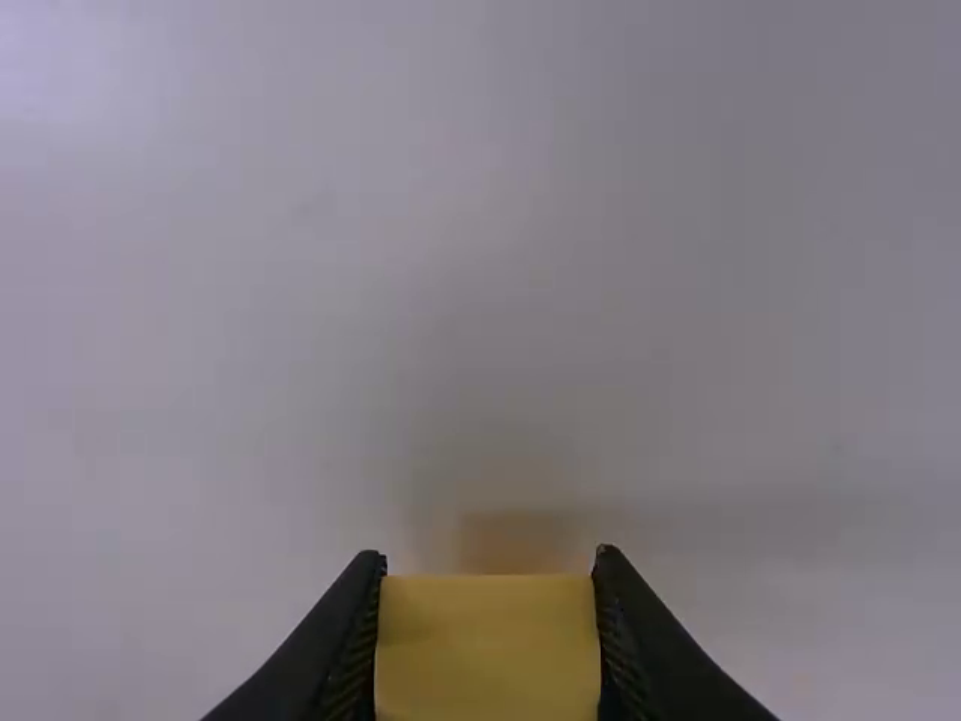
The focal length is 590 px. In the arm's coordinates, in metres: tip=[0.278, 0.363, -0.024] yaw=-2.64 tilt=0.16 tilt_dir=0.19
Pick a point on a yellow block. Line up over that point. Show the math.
Yellow block: at (487, 645)
Going straight down, the gripper lands at: (486, 583)
Offset right in the image ≈ 0.002 m
Offset up in the image ≈ -0.001 m
Image right, in the arm's axes = (cos(yaw), sin(yaw)) = (cos(-2.64), sin(-2.64)) = (-0.877, -0.481)
Image up, in the arm's axes = (-sin(yaw), cos(yaw)) = (0.481, -0.877)
Move = offset right * image right + offset up * image up = 0.002 * (-0.877, -0.481) + (-0.001) * (0.481, -0.877) = (-0.002, 0.000) m
Goal = tip + move = (0.278, 0.363) + (-0.002, 0.000) = (0.276, 0.363) m
Distance to move = sqrt((-0.002)^2 + 0.000^2) = 0.002 m
Lined up before the move (within 0.02 m)? 0.002 < 0.02, so yes
